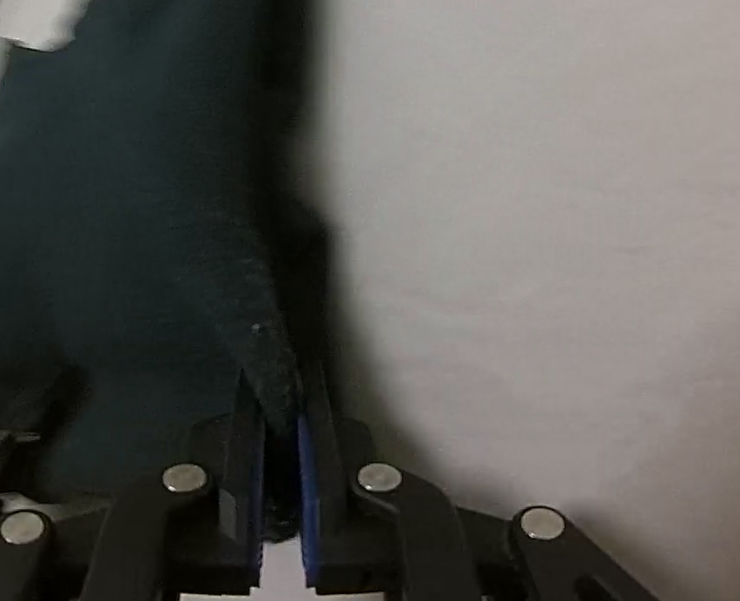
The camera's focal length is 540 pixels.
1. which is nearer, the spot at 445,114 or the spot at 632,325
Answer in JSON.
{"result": "spot at 632,325"}
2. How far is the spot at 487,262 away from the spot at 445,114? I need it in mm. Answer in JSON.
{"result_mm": 44}
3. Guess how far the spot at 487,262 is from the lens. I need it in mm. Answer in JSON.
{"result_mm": 129}
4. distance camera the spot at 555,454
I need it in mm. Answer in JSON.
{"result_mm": 112}
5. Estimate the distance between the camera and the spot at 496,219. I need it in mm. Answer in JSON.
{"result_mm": 129}
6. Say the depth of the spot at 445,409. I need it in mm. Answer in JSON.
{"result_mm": 130}
